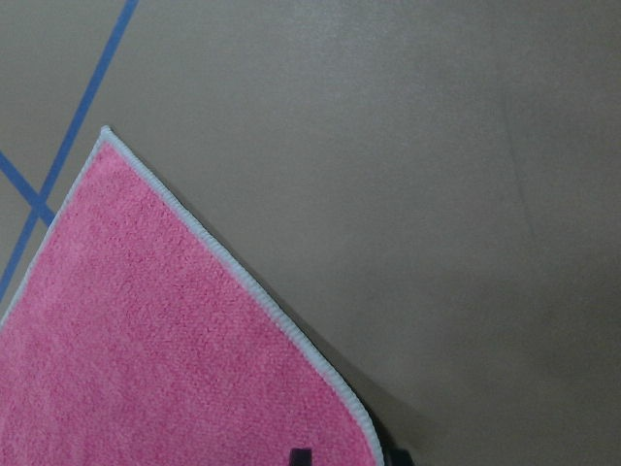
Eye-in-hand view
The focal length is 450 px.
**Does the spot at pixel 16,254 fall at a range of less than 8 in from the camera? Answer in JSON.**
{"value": false}

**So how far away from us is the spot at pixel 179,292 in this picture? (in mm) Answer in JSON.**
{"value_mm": 220}

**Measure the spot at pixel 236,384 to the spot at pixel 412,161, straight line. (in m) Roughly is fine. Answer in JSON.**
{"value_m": 0.12}

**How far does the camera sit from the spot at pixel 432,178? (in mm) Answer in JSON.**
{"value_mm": 169}

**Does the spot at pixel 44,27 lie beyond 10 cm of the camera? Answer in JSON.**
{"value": true}

